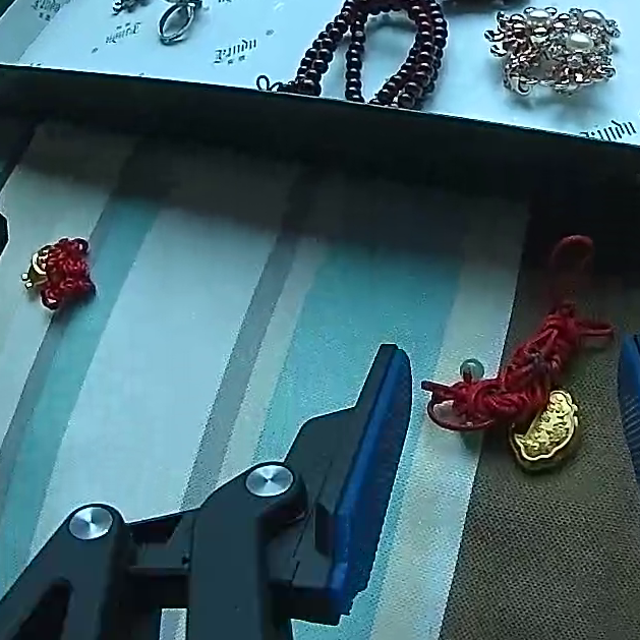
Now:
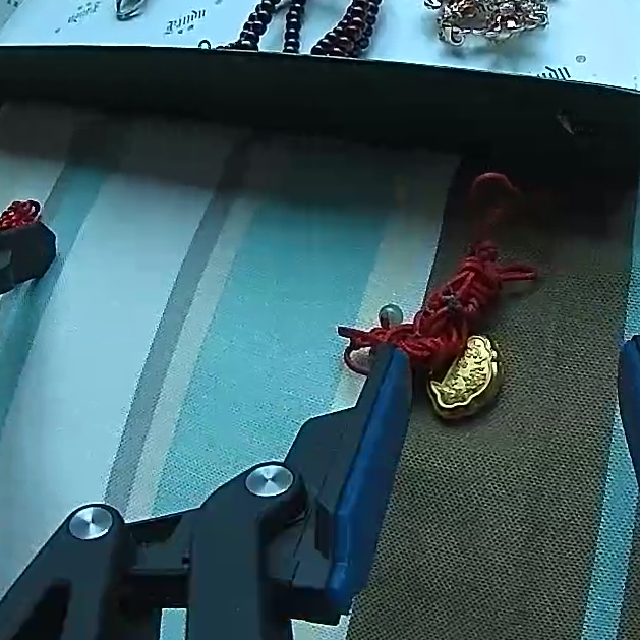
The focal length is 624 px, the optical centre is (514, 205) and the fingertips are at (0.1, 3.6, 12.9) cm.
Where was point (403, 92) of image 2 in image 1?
[475, 143]
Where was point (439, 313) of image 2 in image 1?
[525, 371]
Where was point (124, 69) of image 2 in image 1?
[174, 100]
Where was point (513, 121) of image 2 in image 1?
[584, 175]
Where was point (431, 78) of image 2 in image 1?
[507, 134]
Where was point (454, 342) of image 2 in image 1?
[538, 397]
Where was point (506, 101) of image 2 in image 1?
[579, 158]
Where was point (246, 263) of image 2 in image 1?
[317, 306]
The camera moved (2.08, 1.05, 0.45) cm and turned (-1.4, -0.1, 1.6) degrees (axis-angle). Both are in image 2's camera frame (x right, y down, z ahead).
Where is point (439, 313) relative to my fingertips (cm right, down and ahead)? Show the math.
Same point in image 1: (525, 371)
Lens distortion: small
With the camera's turn undone = (525, 371) rotated by (1.4, 0.1, -1.6) degrees = (530, 354)
Parallax in x = 530 - 439 = 91 px
Pixels from centre = 530 - 514 = 16 px
Depth = (focal length · move right - pixels from centre · move ahead) / parallax = (624 · 2.08 - 16 · 0.45) / 91 = (1297.92 - 7.2) / 91 = 1290.72 / 91 = 14.2 cm
Right of the camera = (x - centre x) · depth / focal length = (439 - 514) · 14.2 / 624 = -1.7 cm
Down from the camera = (y - centre y) · depth / focal length = (313 - 205) · 14.2 / 624 = 2.5 cm
From the fingertips = (right, down, depth) - fingertips = (-1.7, 2.5, 14.2) - (0.1, 3.6, 12.9) = (-1.8, -1.1, 1.3) cm
Between the fingers? no
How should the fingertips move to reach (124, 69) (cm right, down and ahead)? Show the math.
Same point in image 1: (174, 100)
Lens distortion: too large to triangulate
Depth by eye ≈ 17.2 cm
Right of the camera ≈ -12.8 cm
Down from the camera ≈ -4.5 cm
From the fingertips = (right, down, depth) - fingertips = (-12.8, -4.5, 17.2) - (0.1, 3.6, 12.9) = (-12.9, -8.1, 4.3) cm
Between the fingers? no
